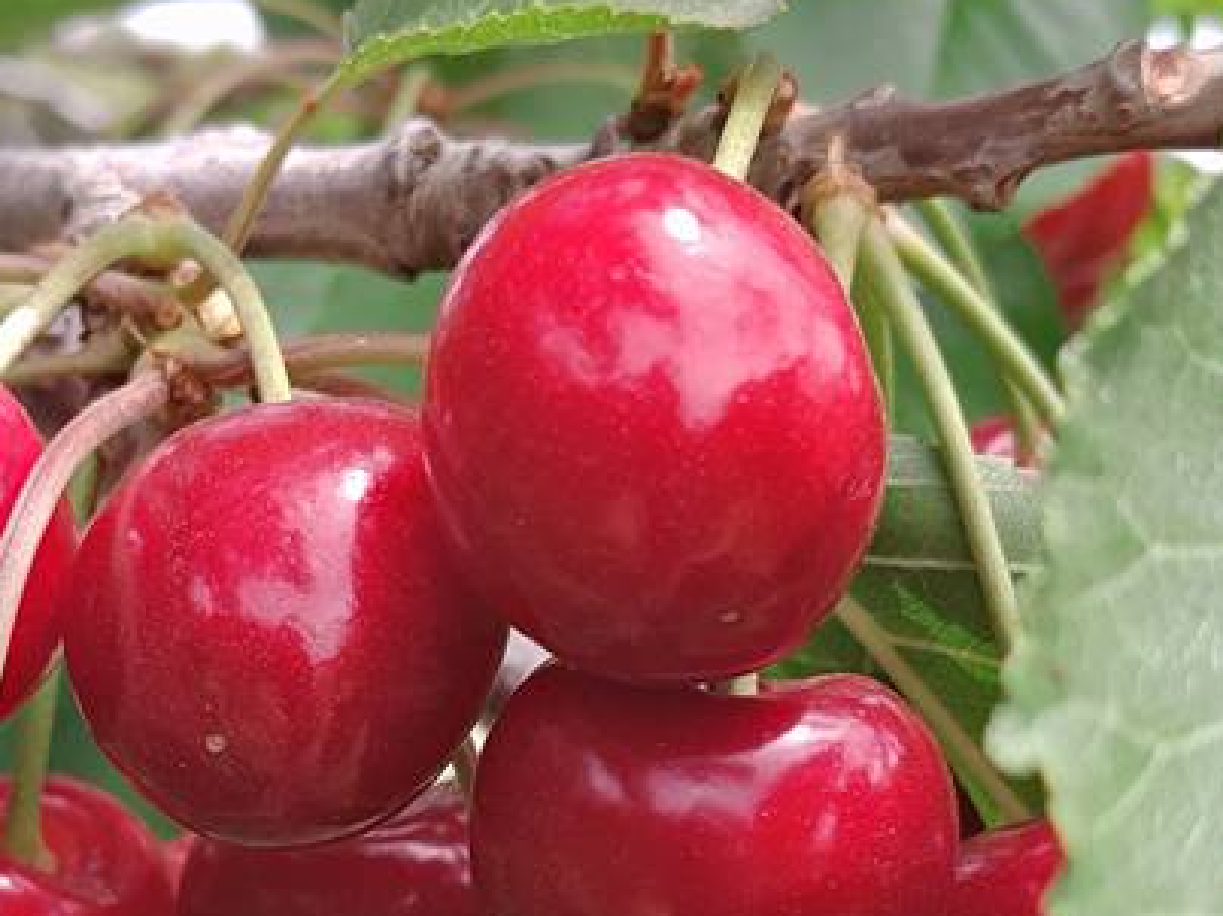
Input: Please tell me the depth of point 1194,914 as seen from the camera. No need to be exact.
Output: About 16cm.
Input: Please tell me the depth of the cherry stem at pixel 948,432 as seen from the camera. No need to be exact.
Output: About 21cm.
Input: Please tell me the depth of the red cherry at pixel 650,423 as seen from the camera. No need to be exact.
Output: About 19cm.
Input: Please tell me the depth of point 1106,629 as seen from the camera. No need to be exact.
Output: About 17cm.
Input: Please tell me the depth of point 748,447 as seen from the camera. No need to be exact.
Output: About 19cm.
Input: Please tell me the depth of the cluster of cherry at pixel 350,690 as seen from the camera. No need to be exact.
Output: About 20cm.
